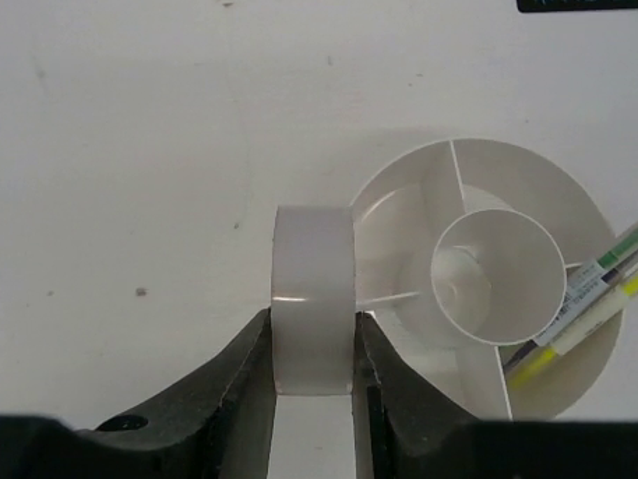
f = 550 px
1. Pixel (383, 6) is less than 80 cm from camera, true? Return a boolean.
true
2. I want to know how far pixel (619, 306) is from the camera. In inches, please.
10.1 in
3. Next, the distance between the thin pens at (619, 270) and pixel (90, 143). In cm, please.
32.3 cm
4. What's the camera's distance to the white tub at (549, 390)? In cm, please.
28.0 cm
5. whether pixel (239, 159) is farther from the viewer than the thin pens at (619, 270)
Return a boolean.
true
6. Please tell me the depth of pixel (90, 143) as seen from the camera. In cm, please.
36.6 cm
